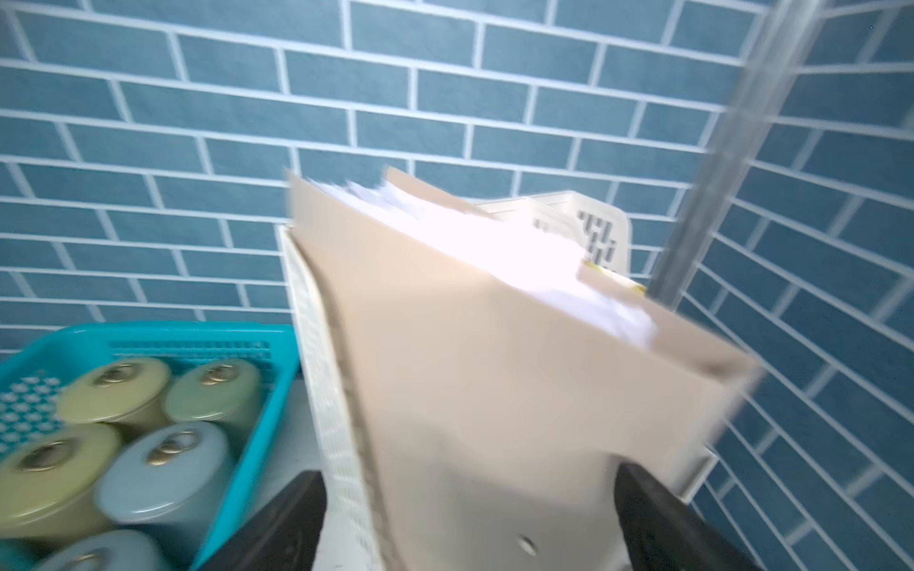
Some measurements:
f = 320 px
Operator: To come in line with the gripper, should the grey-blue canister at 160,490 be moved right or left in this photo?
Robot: right
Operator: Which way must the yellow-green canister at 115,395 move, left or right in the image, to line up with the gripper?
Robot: right
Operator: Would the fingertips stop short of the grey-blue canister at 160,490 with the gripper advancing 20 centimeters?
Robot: nope
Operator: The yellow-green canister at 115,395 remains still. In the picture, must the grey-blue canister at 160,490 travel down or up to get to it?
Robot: up
